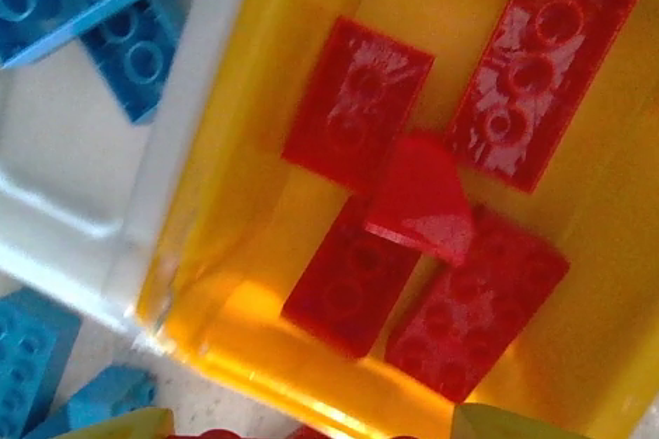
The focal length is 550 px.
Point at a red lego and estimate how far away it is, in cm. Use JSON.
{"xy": [565, 11], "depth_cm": 15.3}
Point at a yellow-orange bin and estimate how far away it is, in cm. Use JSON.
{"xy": [644, 191], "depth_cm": 15.1}
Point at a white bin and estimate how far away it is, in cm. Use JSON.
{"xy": [20, 166], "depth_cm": 22.8}
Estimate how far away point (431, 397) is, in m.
0.19
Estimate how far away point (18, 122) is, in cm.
22.4
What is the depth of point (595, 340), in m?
0.14
